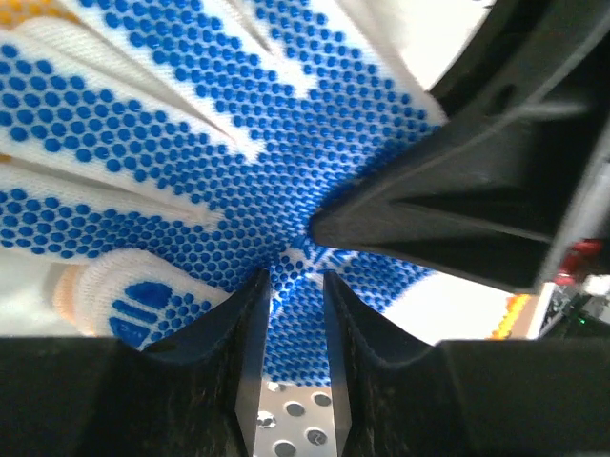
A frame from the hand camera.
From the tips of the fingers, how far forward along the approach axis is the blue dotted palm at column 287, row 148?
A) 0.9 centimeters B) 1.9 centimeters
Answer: B
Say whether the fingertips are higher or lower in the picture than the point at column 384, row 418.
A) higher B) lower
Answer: A
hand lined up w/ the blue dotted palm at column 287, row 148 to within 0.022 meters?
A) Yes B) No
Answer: B
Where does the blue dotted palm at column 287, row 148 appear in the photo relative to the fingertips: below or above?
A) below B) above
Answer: B
